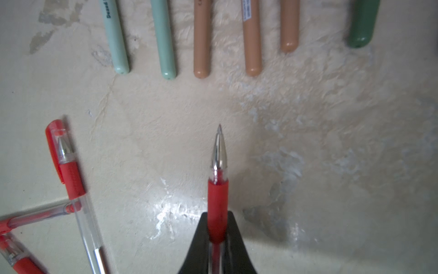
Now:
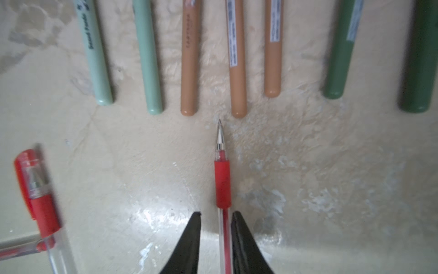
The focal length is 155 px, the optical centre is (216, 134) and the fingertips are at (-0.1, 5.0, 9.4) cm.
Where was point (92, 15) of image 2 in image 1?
out of view
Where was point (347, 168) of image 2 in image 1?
[376, 125]
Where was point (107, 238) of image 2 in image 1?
[126, 202]
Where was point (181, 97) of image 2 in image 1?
[194, 60]
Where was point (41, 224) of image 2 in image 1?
[69, 188]
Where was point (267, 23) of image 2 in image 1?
out of view
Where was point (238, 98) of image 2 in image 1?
[252, 53]
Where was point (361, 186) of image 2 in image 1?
[393, 145]
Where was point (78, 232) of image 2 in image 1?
[100, 197]
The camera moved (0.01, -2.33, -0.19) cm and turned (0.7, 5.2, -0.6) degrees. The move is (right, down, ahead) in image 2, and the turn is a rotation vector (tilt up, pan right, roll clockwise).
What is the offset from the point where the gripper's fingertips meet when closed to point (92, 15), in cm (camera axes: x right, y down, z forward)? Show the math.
In image 1: out of view, so can't triangulate
Depth by eye ≈ 11.2 cm
Right of the camera ≈ -9.0 cm
Down from the camera ≈ -8.1 cm
Offset = (right, down, depth) - fingertips = (-9.0, -8.1, 11.2) - (-0.1, 5.0, 9.4) = (-8.9, -13.1, 1.8) cm
If I closed now, would that point be between the fingertips? no
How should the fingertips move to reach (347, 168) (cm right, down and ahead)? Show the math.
In image 1: (376, 125)
Lens distortion: small
Corrected for the turn = (376, 125) rotated by (-0.7, -5.2, 0.6) degrees = (349, 129)
Disparity in y = 129 - 168 = -39 px
Pixels from centre = 129 - 134 = -5 px
Depth = (focal length × move down - pixels from centre × move ahead) / disparity = (155 × (-2.33) - (-5) × (-0.19)) / (-39) = (-361.15 - 0.95) / (-39) = -362.1 / (-39) = 9.3 cm
Right of the camera = (x - centre x) × depth / focal length = (347 - 216) × 9.3 / 155 = 7.9 cm
Down from the camera = (y - centre y) × depth / focal length = (168 - 134) × 9.3 / 155 = 2.0 cm
Offset = (right, down, depth) - fingertips = (7.9, 2.0, 9.3) - (-0.1, 5.0, 9.4) = (8.0, -3.0, -0.1) cm
If I closed now, would that point be between the fingertips? no
